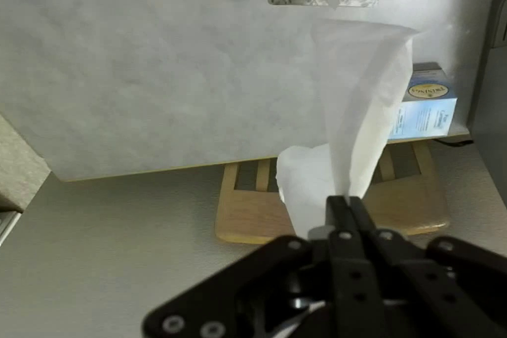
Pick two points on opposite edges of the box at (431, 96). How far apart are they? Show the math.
Physical span ≈ 10.7 cm
Endpoints: (417, 138), (441, 69)
Span in the image = √((441 - 417)² + (138 - 69)²) = 73 px
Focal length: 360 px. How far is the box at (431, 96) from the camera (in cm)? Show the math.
Depth = focal length · physical span / span in the image = 360 · 10.7 / 73 = 52.8 cm
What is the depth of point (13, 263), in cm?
88.0
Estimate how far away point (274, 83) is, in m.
0.595
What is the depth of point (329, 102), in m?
0.183
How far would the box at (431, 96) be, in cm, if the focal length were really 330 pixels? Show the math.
Depth = focal length · physical span / span in the image = 330 · 10.7 / 73 = 48.4 cm
